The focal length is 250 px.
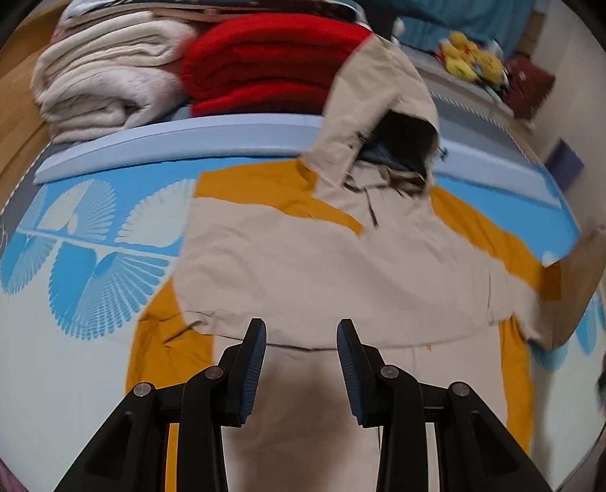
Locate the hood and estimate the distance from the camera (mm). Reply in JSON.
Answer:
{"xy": [383, 103], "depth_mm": 361}

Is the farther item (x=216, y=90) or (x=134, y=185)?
(x=216, y=90)

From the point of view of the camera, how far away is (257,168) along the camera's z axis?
1.375 ft

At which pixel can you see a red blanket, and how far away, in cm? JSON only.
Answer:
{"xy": [271, 59], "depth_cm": 39.8}

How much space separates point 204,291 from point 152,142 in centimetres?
37.5

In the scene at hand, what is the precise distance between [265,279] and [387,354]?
176 mm

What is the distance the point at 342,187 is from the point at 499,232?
0.369 metres

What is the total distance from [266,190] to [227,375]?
0.308m

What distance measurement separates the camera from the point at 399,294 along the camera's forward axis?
312 millimetres

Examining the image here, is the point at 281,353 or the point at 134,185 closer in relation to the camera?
the point at 281,353

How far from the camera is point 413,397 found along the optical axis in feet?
0.198

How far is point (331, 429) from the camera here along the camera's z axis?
0.210 meters

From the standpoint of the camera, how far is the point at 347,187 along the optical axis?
0.401 meters

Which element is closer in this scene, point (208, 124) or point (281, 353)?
point (281, 353)

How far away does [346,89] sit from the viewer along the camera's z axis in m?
0.365

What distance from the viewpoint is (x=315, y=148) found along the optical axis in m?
0.374

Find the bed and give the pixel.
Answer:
[83, 351]

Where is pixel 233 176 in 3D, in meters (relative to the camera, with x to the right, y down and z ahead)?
(-0.114, -0.116, 0.385)

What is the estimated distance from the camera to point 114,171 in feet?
1.348

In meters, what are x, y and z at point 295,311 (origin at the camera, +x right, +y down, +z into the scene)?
(-0.009, 0.077, 0.284)
